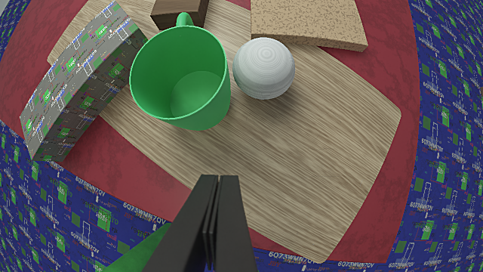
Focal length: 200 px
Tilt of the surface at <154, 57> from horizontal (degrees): 89°
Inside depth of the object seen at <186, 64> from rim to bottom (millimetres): 88 mm
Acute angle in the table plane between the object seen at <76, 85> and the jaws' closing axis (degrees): 42°
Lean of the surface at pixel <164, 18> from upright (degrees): 0°
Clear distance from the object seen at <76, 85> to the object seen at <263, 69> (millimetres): 110 mm
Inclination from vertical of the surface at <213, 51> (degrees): 1°
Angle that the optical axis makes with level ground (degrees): 83°
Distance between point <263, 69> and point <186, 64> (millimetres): 95 mm
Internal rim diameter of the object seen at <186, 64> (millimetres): 81 mm
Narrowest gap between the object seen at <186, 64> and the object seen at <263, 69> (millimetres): 5 mm
